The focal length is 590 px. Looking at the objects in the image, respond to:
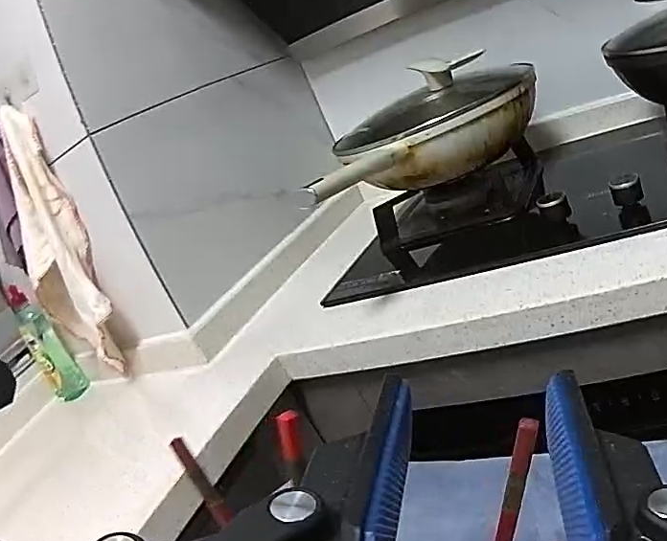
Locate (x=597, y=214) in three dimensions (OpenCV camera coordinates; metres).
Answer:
(0.316, -0.067, 0.665)

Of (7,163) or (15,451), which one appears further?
(15,451)

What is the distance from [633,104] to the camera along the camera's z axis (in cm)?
91.7

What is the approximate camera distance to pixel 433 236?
2.736ft

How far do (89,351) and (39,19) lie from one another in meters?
0.551

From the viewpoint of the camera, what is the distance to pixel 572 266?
59.2 centimetres

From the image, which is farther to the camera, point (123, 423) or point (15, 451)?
point (15, 451)

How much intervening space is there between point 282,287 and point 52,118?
45.9 cm

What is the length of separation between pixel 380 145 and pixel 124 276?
41.7 cm

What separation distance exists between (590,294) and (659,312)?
0.233 feet

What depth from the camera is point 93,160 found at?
0.761m

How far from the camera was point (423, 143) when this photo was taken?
73.6 centimetres

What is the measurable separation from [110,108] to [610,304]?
27.20 inches

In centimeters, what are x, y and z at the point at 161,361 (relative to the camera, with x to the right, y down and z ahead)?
(-26.7, 13.7, 87.7)

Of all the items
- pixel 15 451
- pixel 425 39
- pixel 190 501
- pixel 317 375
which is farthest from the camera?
pixel 425 39

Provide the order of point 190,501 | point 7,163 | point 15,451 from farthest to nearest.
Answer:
point 15,451
point 7,163
point 190,501

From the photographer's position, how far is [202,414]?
696 mm

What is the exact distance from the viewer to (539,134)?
1024 millimetres

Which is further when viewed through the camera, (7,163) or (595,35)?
(595,35)

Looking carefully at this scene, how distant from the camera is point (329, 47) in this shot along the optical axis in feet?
3.622

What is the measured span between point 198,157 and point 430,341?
0.493 metres

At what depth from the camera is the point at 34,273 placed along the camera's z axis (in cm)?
81.8

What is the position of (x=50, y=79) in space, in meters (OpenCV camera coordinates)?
(-0.409, -0.252, 0.734)
